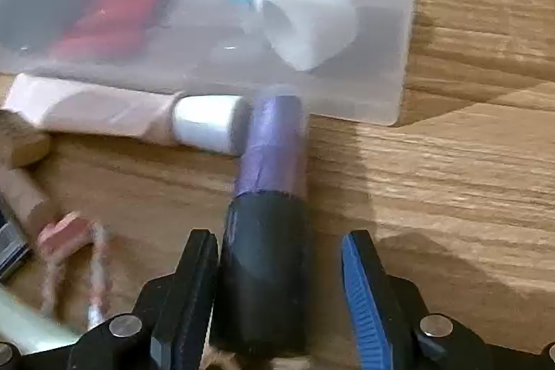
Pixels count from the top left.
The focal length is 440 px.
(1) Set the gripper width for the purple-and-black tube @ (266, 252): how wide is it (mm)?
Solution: 23 mm
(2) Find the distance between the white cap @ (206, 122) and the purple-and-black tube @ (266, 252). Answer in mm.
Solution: 56 mm
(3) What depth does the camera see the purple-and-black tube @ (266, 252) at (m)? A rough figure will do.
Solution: 0.11 m
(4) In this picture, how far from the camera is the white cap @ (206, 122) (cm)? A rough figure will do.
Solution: 15 cm
